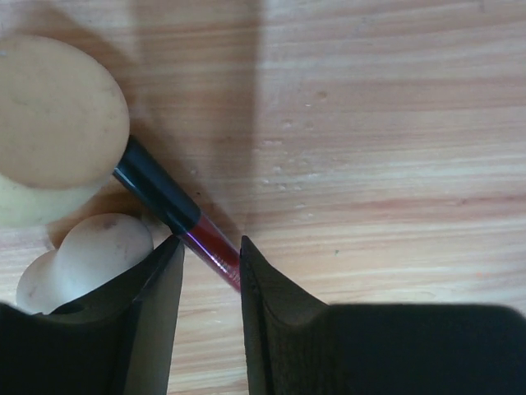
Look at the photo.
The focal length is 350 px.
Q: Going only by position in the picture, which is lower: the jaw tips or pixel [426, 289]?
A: Pixel [426, 289].
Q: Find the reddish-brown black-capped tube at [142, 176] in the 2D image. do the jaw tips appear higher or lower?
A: Lower.
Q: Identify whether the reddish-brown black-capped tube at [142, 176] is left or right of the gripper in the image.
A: Left.
